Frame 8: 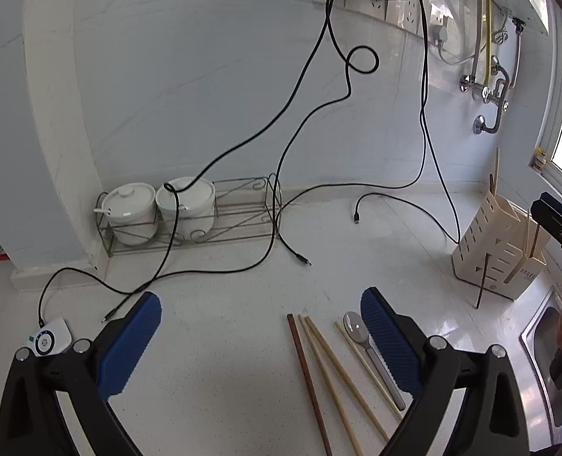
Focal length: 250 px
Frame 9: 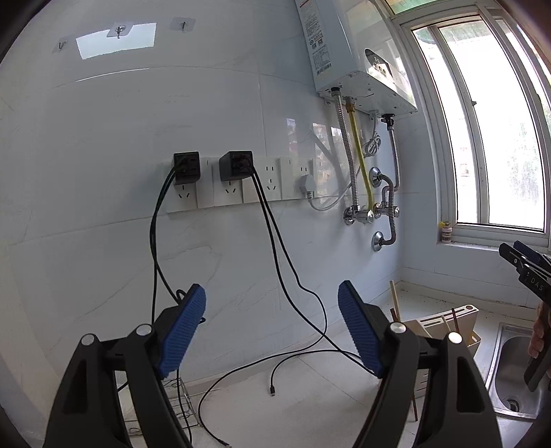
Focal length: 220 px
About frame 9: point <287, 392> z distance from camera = 36.0 cm
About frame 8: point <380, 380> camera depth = 25.5 cm
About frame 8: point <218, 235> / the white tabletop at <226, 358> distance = 22.4 cm
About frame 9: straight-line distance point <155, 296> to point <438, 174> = 94.1 cm
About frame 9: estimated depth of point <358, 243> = 59.4 cm
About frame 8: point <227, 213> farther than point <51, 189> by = 25.7 cm
